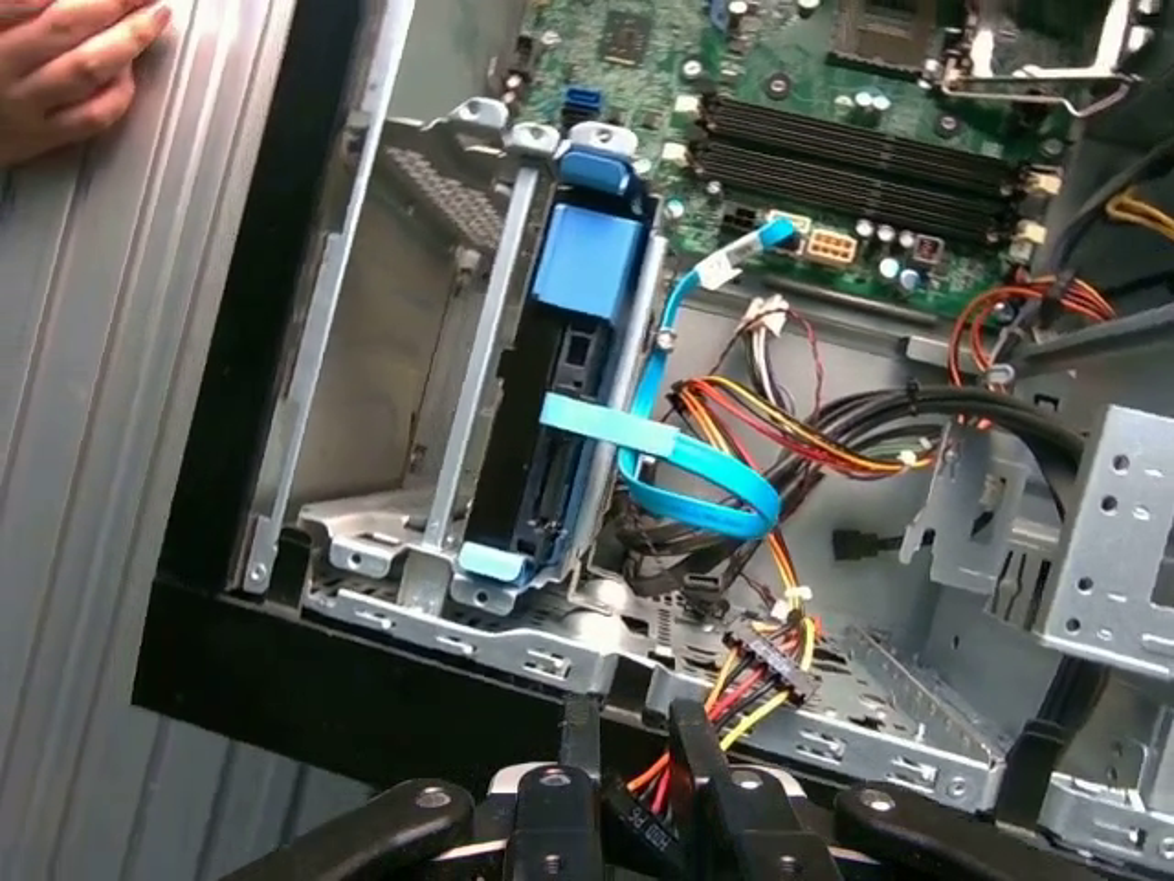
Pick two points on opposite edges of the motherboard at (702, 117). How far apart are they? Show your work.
Physical span ≈ 24.1 cm
Edges: (499, 82), (1060, 180)
Span in pixels = √((1060 − 499)² + (180 − 82)²) = 569 px
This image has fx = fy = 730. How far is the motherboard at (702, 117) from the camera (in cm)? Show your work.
Depth = focal length × physical span ÷ span in pixels = 730 × 24.1 ÷ 569 = 30.9 cm
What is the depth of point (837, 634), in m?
0.33
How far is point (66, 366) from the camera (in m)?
0.38
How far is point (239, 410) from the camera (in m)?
0.18
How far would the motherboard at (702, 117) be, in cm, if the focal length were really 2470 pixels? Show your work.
Depth = focal length × physical span ÷ span in pixels = 2470 × 24.1 ÷ 569 = 104.6 cm
